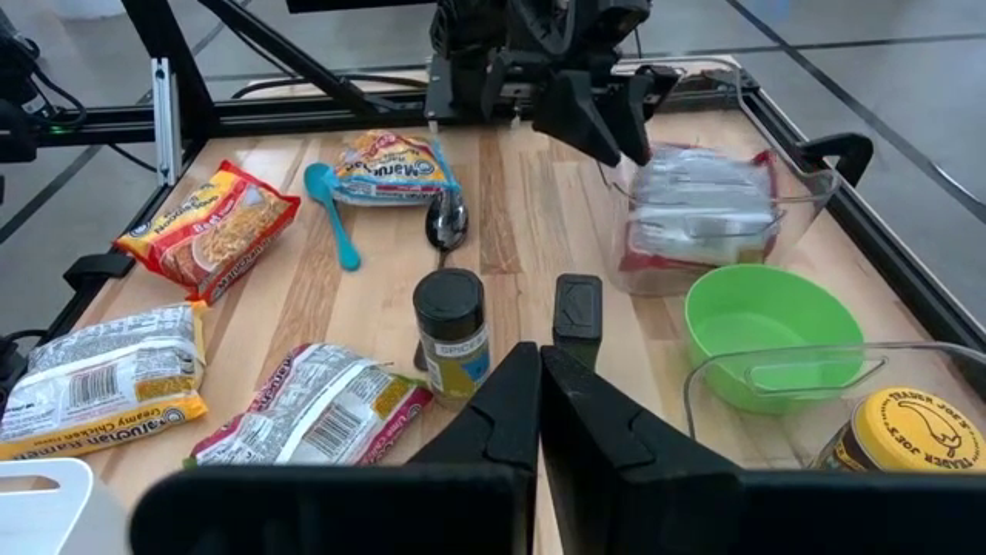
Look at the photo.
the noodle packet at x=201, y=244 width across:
13 cm.
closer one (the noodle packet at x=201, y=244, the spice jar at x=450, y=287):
The spice jar.
